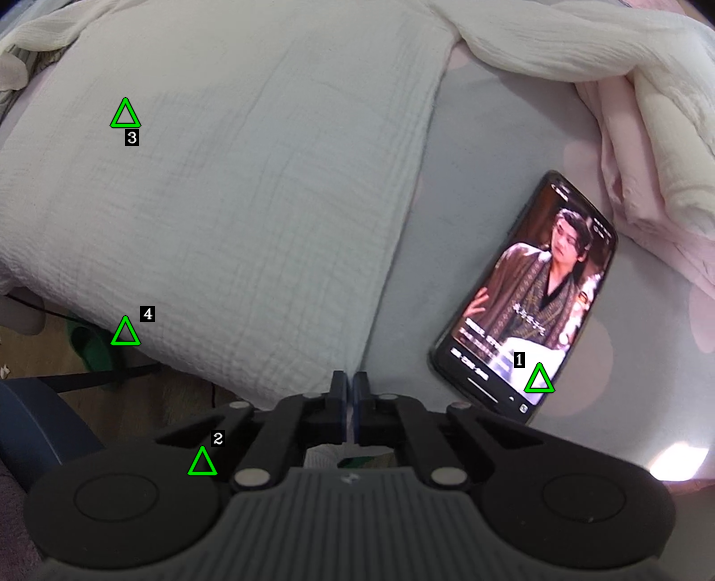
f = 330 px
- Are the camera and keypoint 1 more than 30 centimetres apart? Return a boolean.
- False
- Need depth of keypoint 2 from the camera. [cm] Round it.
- 6 centimetres.
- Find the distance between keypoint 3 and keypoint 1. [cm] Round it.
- 36 centimetres.
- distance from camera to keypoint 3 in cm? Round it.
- 20 centimetres.
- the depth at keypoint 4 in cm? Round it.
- 18 centimetres.
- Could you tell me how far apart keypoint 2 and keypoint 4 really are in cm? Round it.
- 17 centimetres.
